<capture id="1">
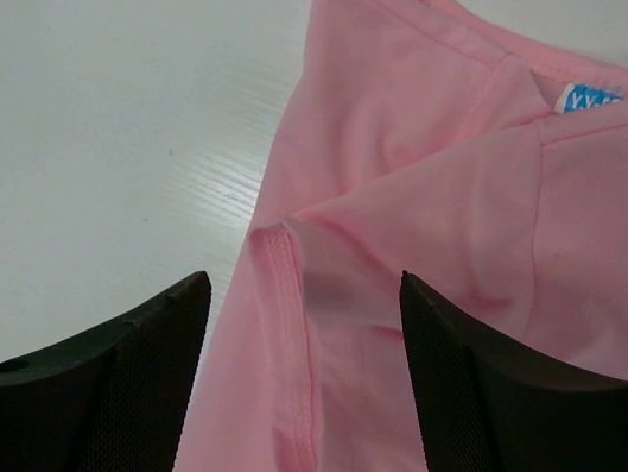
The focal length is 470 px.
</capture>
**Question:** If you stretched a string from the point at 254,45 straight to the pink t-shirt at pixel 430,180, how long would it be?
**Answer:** 10.9 centimeters

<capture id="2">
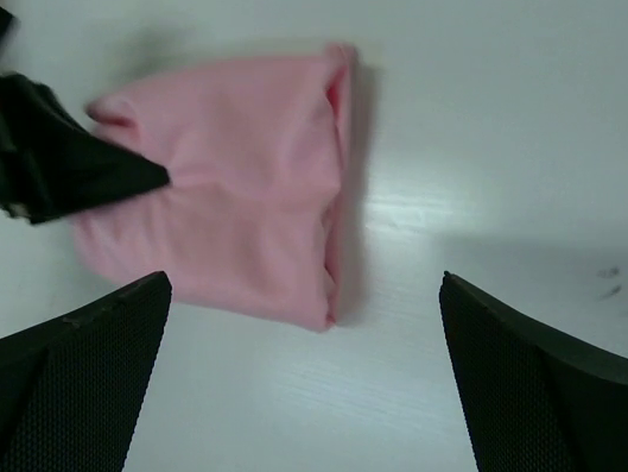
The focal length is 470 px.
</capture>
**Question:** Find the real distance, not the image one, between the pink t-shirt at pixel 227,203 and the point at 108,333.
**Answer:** 22.0 centimeters

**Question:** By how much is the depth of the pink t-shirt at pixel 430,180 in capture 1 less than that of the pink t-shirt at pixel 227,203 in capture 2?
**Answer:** 13.8 centimeters

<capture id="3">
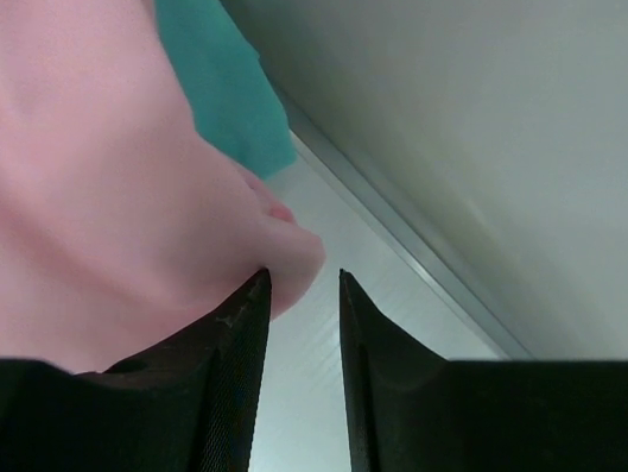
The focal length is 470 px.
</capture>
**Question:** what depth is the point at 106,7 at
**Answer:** 13.8 centimeters

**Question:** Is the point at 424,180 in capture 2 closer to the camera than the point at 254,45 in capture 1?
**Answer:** no

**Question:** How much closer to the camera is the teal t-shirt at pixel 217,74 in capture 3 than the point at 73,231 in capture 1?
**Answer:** 9.7 centimeters

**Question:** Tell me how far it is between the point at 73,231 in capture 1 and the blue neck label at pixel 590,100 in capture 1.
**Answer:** 25.8 centimeters

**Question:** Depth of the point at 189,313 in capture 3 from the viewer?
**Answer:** 16.9 centimeters

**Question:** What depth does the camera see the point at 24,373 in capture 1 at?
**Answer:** 7.2 centimeters

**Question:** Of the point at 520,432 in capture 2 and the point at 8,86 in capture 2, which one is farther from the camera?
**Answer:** the point at 8,86 in capture 2

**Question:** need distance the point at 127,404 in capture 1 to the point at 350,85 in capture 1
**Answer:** 16.4 centimeters

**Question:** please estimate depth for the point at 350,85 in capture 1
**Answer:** 20.8 centimeters

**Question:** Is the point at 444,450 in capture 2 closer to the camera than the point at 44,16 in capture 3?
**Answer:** no

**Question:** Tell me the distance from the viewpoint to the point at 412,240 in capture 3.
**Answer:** 22.5 centimeters

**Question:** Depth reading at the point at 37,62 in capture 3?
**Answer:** 14.3 centimeters

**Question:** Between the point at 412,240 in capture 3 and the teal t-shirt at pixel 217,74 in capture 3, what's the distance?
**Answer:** 11.9 centimeters

